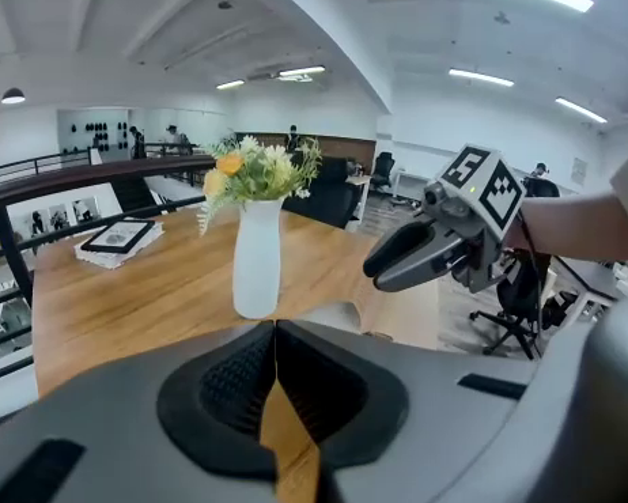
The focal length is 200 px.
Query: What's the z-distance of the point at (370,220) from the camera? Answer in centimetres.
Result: 368.8 cm.
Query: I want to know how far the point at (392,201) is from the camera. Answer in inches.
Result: 205.1 in.
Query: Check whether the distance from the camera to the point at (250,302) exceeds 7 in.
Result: Yes.
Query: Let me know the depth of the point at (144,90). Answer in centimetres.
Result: 338.6 cm.
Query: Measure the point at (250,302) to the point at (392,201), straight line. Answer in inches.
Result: 215.2 in.
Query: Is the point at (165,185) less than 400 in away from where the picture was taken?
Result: Yes.
